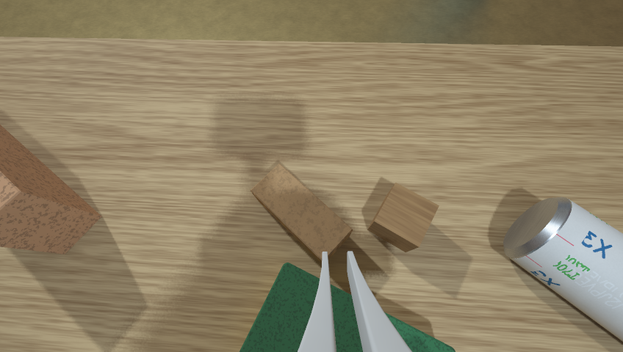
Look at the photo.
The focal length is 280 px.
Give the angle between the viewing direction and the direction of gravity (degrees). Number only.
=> 21
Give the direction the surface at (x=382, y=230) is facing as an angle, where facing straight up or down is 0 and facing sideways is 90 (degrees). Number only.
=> 89
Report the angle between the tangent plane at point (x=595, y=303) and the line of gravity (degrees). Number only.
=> 20
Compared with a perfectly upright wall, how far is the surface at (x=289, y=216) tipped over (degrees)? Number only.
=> 90
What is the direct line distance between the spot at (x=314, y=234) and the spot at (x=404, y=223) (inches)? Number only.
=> 2.4
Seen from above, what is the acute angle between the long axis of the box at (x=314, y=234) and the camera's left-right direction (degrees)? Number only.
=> 44
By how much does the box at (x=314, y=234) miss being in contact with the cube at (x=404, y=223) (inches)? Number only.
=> 0.6
